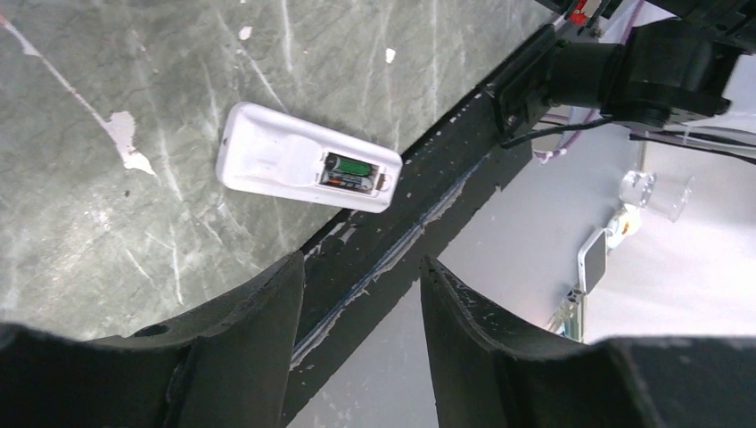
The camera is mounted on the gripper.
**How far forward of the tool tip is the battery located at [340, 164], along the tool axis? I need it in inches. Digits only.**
4.1

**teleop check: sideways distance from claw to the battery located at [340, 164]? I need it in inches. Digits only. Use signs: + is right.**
-0.7

